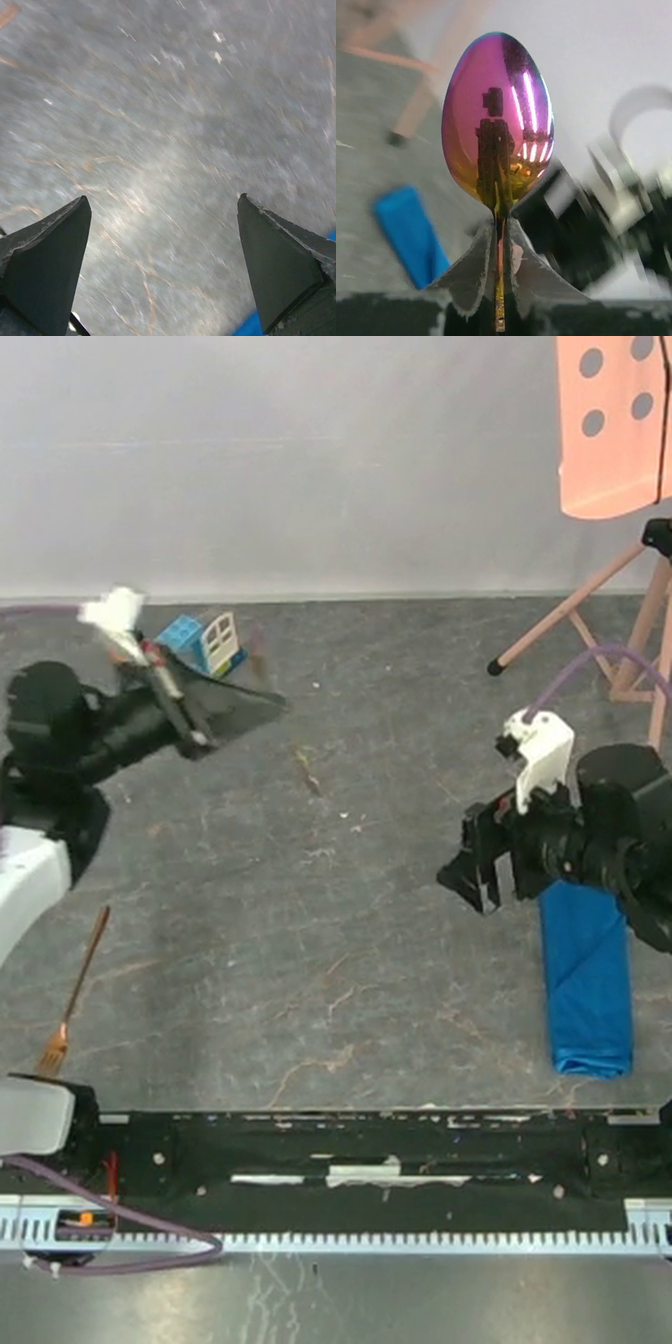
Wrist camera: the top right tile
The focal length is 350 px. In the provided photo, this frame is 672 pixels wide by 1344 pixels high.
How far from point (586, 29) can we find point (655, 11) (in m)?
0.135

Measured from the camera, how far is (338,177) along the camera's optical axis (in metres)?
0.473

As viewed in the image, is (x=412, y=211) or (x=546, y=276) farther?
(x=412, y=211)

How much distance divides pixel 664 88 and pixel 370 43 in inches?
23.55

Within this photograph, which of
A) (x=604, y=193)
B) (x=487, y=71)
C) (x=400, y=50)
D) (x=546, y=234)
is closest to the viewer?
(x=487, y=71)

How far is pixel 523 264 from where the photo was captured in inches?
3.66

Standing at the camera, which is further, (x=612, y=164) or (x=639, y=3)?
(x=639, y=3)

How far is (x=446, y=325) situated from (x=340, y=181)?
490mm

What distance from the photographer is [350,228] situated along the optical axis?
458 mm

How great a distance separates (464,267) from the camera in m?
0.092

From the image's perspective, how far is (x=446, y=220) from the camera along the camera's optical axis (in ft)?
2.172

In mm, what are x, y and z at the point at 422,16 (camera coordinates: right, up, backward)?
(-184, 342, -804)

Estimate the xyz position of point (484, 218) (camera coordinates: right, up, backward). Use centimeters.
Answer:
(-4.5, -11.6, -80.4)

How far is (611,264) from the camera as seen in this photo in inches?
12.50

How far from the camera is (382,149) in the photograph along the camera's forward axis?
1.899ft

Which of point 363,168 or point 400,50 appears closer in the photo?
point 363,168

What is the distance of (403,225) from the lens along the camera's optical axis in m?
0.528

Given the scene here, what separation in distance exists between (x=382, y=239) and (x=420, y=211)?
3.31 inches

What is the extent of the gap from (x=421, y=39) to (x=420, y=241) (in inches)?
19.51

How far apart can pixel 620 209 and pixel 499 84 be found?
281 millimetres

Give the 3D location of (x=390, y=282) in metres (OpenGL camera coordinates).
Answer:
(-0.158, -0.159, -0.481)

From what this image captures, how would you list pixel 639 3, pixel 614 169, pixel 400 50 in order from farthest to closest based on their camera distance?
pixel 400 50
pixel 639 3
pixel 614 169

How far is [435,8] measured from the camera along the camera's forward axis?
79.5 cm
